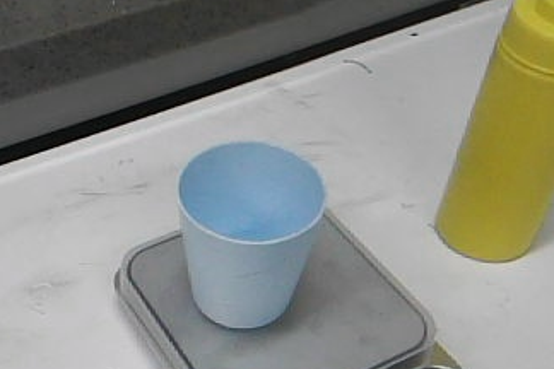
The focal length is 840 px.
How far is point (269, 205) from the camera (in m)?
0.457
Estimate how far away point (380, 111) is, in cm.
65.7
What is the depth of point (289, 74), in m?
0.690
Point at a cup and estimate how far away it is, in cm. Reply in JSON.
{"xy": [252, 199], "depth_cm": 45.6}
